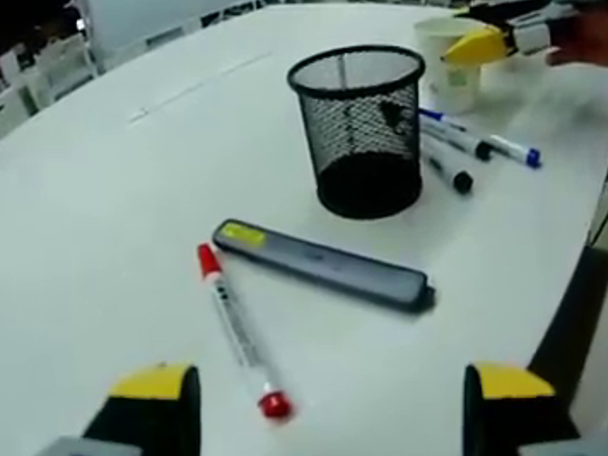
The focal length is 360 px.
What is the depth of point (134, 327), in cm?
20.5
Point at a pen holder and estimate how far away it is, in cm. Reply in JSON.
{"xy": [357, 94], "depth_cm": 19.0}
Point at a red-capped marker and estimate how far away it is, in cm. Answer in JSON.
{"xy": [274, 402], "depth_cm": 14.8}
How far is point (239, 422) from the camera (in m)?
0.15
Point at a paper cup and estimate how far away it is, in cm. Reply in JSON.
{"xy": [451, 87], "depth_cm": 32.8}
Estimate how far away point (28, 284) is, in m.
0.25
